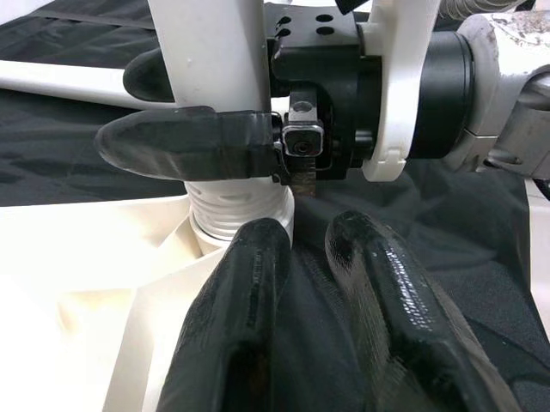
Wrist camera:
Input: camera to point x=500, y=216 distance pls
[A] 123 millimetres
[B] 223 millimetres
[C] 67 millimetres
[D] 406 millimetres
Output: B
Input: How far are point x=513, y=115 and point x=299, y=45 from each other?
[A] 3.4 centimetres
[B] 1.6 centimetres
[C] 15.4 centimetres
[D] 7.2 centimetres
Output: D
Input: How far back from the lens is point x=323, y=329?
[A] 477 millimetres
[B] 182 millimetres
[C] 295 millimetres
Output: B
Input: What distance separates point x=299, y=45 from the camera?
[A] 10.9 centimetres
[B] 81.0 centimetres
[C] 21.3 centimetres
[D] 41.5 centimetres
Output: A
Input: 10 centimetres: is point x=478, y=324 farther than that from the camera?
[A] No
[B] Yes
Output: B
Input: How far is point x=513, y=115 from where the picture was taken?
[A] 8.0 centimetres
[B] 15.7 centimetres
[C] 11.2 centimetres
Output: C
